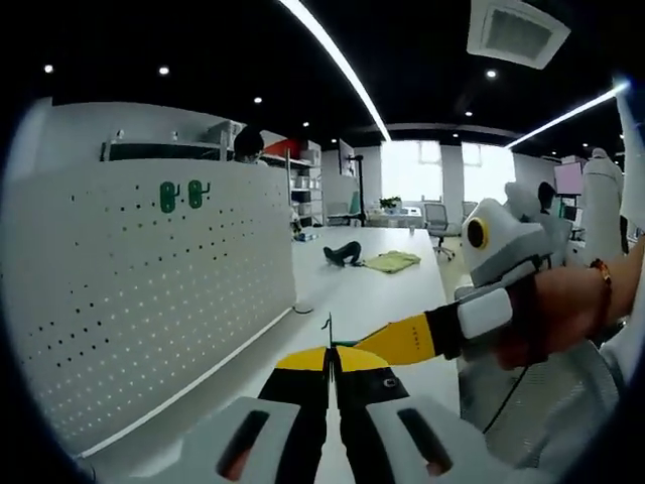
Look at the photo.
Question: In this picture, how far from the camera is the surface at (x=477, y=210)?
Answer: Approximately 144 mm.

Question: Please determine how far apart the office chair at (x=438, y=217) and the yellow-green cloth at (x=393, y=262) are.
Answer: Approximately 3301 mm.

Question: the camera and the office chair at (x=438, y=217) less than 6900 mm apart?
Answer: Yes.

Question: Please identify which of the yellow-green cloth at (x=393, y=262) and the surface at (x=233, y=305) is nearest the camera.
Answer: The surface at (x=233, y=305).

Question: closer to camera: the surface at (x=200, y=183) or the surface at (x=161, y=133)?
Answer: The surface at (x=200, y=183).

